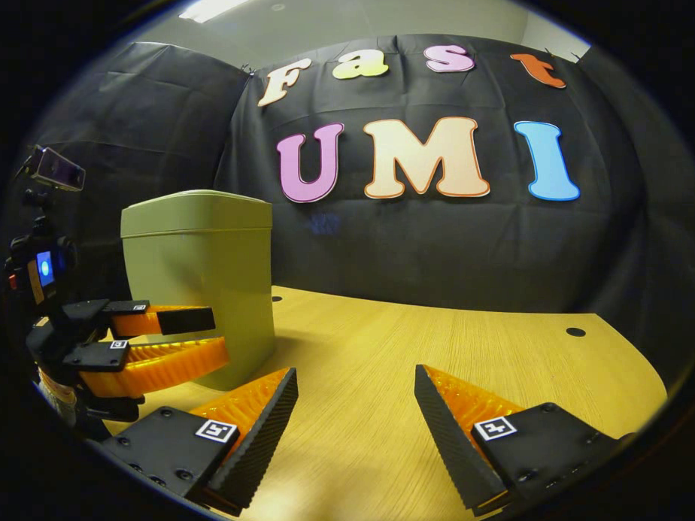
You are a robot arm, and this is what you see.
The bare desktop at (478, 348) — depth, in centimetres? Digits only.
41.0
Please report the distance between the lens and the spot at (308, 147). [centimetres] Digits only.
79.6
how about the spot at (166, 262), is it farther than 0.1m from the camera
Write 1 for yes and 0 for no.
1
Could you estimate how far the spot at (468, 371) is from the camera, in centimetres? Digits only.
33.8
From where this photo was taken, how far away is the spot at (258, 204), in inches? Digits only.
12.9
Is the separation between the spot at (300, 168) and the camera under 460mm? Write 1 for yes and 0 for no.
0
